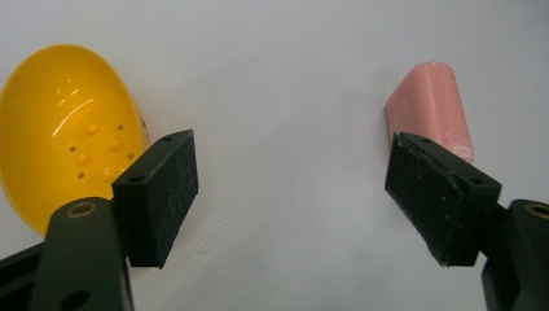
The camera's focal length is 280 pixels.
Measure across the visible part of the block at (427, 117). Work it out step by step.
Actual span ≈ 5.3 cm
Endpoints: (388, 127), (462, 109)
Span in pixels = √((462 - 388)² + (127 - 109)²) = 76 px
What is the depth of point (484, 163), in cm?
22.3
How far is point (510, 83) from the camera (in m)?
0.256
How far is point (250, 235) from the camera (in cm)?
19.1
